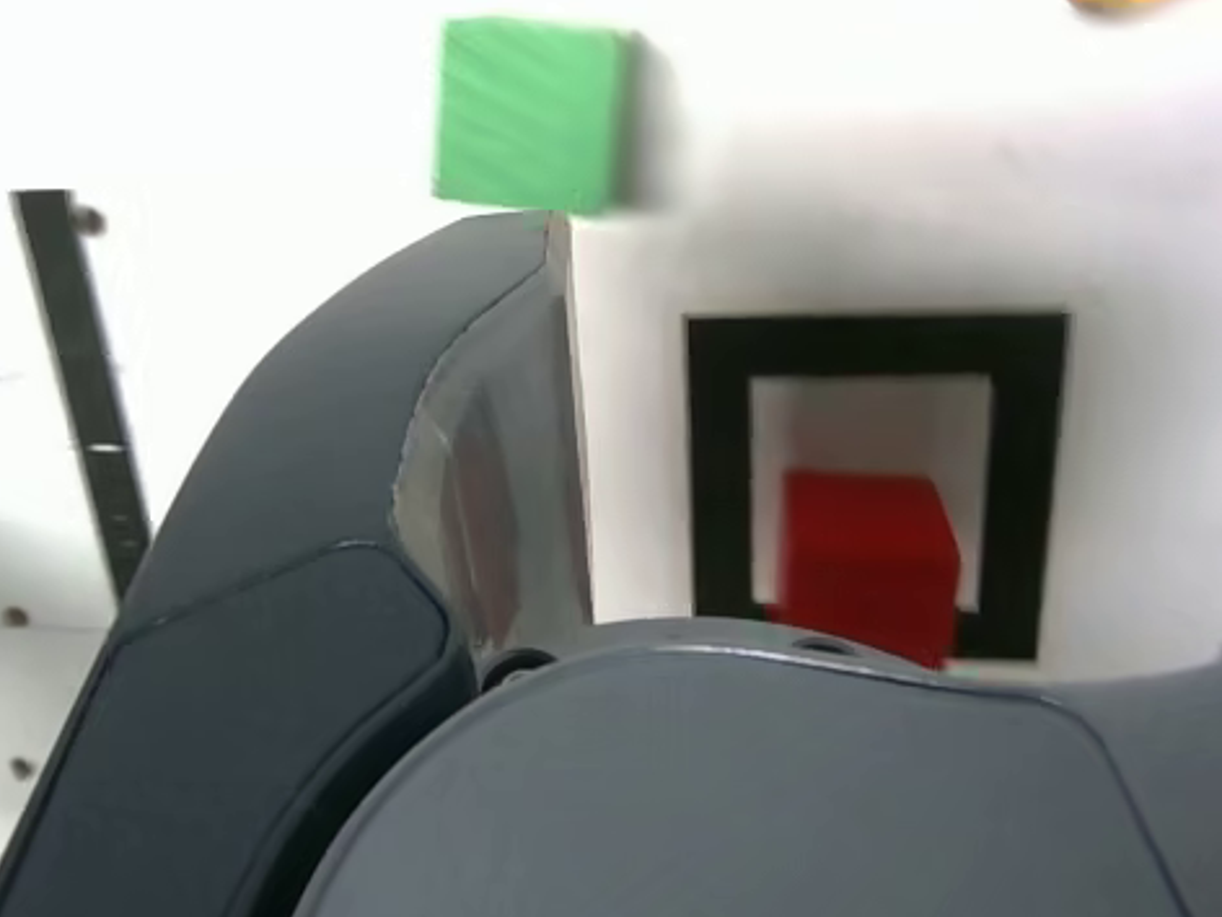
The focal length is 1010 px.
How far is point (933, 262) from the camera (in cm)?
25.4
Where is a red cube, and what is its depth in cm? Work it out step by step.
Position in the image: (871, 560)
Edge pixels: (779, 561), (957, 575)
Size in the image = sqrt((957 - 779)^2 + (575 - 561)^2) = 179 px
Physical size ≈ 4.1 cm
Depth = focal length * physical size / size in the image = 1010 * 4.1 / 179 = 23.1 cm
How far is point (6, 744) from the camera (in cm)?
36.2
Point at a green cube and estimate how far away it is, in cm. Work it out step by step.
Position in the image: (532, 94)
Edge pixels: (441, 106), (622, 124)
Size in the image = sqrt((622 - 441)^2 + (124 - 106)^2) = 182 px
Physical size ≈ 3.9 cm
Depth = focal length * physical size / size in the image = 1010 * 3.9 / 182 = 21.6 cm
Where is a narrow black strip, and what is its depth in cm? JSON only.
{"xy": [55, 249], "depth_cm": 29.3}
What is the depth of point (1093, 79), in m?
0.234
